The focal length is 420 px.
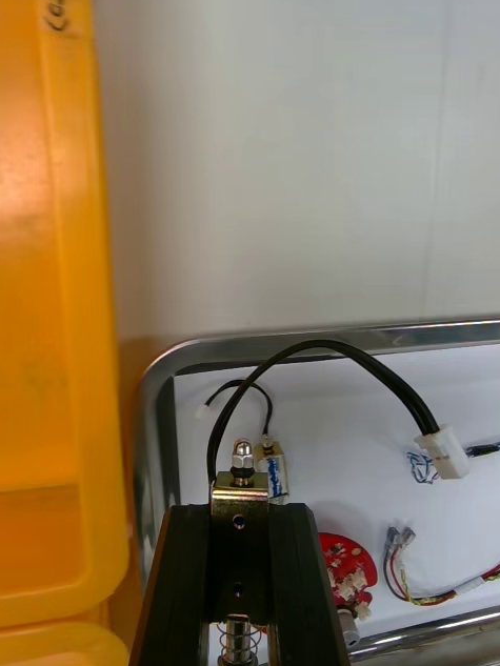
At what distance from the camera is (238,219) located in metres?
0.216

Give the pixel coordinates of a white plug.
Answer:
(445, 453)

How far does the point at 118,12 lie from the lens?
0.182 meters

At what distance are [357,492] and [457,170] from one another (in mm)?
207

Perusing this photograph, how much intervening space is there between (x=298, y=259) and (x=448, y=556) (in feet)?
0.803

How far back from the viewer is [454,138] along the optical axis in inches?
9.27

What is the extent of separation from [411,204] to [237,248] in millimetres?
106

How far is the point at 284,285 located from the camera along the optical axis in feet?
0.754

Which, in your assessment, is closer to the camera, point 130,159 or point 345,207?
point 130,159

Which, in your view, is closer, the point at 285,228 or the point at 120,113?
the point at 120,113

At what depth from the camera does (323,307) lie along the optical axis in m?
0.238

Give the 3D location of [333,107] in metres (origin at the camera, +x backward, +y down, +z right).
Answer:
(-0.215, -0.119, 0.044)

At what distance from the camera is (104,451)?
0.156 metres

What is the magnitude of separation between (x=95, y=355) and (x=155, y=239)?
0.270 feet

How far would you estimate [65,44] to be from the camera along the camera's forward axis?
12.3 cm

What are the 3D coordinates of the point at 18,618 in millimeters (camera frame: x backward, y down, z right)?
(-164, 114, -92)

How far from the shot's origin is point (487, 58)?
0.229 metres

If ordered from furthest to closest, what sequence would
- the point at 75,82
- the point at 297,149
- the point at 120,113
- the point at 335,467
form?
the point at 335,467 → the point at 297,149 → the point at 120,113 → the point at 75,82
